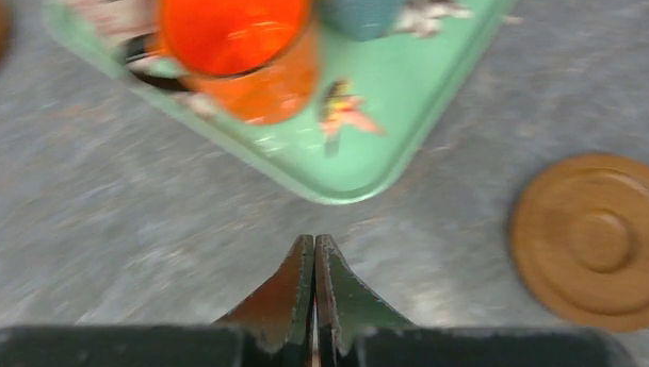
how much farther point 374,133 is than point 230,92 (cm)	5.7
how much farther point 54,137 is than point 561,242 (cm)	6.3
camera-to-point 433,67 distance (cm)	32.4
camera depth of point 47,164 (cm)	34.5
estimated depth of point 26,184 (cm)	34.3
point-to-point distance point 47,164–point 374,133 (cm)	24.7
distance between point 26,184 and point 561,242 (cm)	37.9
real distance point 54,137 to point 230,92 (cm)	17.8
